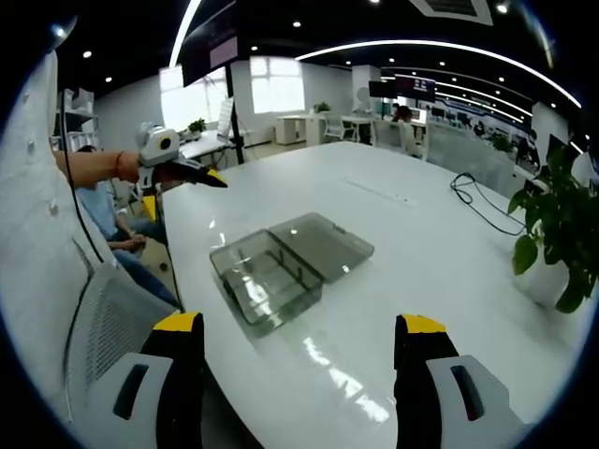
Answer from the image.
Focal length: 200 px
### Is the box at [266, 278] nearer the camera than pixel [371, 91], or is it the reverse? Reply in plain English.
The box at [266, 278] is nearer.

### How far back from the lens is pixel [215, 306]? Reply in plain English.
I'd estimate 27.1 cm.

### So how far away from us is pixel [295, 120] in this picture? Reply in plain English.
I'd say 434.3 cm.

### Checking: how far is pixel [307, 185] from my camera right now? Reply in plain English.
About 62.2 cm.

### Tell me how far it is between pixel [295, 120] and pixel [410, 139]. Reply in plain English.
Roughly 349.0 cm in a straight line.

